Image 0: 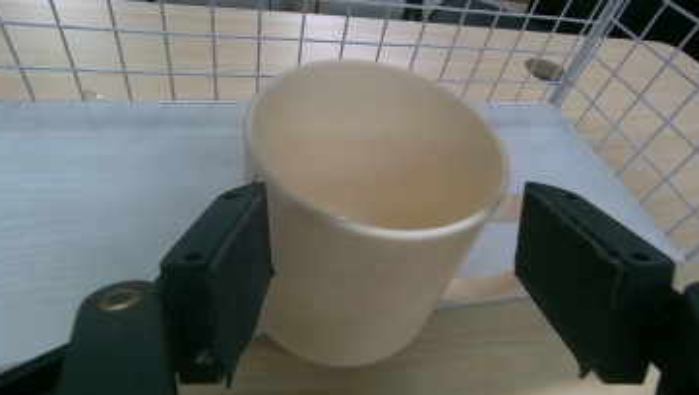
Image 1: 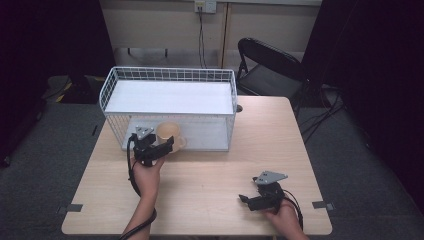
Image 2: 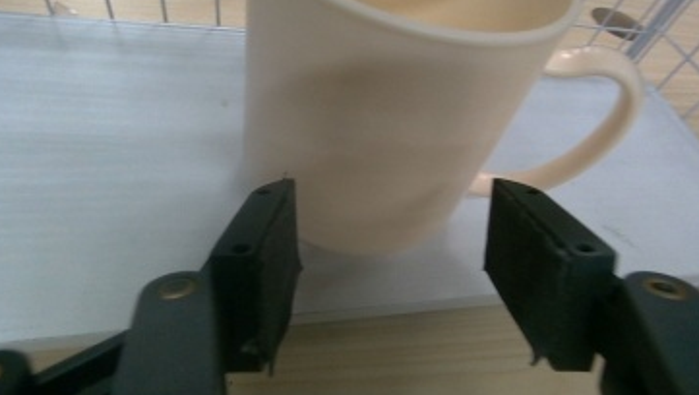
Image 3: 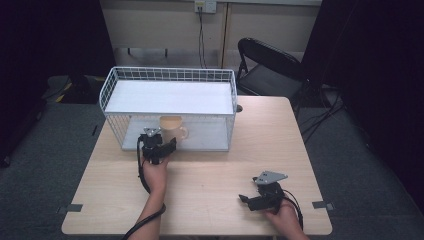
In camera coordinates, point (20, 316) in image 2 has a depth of 0.120 m.
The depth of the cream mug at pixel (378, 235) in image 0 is 0.092 m.
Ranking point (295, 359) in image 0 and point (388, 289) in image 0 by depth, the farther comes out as point (295, 359) in image 0.
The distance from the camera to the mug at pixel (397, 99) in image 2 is 0.076 m.
